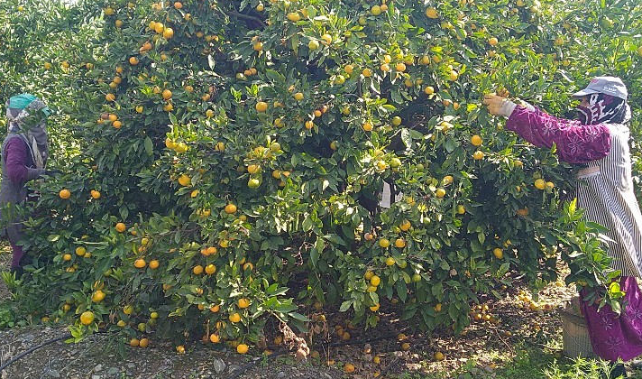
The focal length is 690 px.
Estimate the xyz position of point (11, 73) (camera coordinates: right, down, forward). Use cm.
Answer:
(-266, -99, 604)

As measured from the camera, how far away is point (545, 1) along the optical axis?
3.97 m

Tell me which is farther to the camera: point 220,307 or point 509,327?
point 509,327

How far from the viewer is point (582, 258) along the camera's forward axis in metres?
3.34

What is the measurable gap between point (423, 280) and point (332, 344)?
77cm

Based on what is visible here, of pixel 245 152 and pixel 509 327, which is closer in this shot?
pixel 245 152

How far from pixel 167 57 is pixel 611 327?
273cm

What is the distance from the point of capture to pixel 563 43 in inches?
161

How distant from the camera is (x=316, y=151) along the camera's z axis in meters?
3.63

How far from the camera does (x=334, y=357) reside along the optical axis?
3.79 metres

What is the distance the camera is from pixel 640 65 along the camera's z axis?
4245 mm

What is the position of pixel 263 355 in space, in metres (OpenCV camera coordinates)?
(-0.29, 0.83, 3.49)

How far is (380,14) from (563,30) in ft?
4.68

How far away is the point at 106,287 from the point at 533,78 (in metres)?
2.47

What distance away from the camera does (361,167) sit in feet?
10.7

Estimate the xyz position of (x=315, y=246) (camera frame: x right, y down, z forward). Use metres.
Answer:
(-0.03, 0.27, 3.22)

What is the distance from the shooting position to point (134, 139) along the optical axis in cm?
369

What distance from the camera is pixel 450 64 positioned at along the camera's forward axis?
3.41m

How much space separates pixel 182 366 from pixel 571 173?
2224 millimetres

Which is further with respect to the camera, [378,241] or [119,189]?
[119,189]

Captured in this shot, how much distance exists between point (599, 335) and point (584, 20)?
6.62ft
